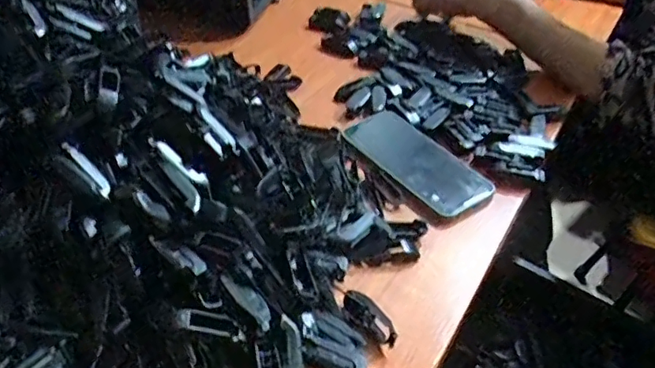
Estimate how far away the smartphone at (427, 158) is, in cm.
58.3
